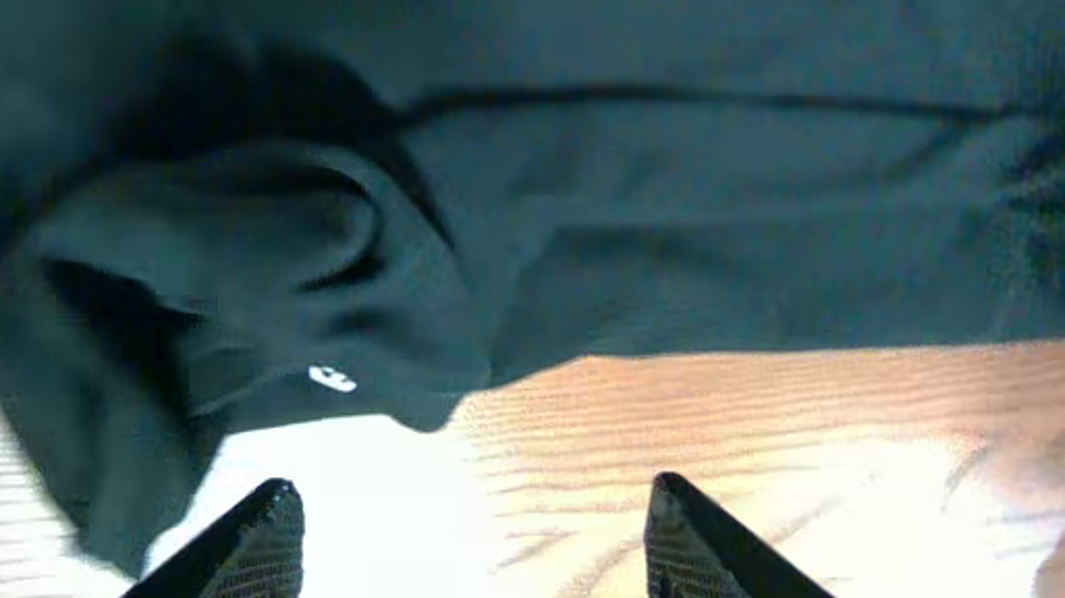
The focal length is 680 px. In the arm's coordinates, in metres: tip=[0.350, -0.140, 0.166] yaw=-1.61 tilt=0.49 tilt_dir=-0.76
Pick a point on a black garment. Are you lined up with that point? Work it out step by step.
Black garment: pixel (428, 144)
Where the gripper would land: (316, 332)
Offset right in the image ≈ 0.048 m
Offset up in the image ≈ 0.068 m
Image right, in the arm's axes = (cos(yaw), sin(yaw)) = (cos(-1.61), sin(-1.61)) = (-0.039, -0.999)
Image up, in the arm's axes = (-sin(yaw), cos(yaw)) = (0.999, -0.039)
Move = offset right * image right + offset up * image up = 0.048 * (-0.039, -0.999) + 0.068 * (0.999, -0.039) = (0.066, -0.051) m
Goal = tip + move = (0.350, -0.140) + (0.066, -0.051) = (0.416, -0.191) m
Distance to move = sqrt(0.066^2 + (-0.051)^2) = 0.083 m
Lined up (within 0.02 m)? 0.083 >= 0.02, so no
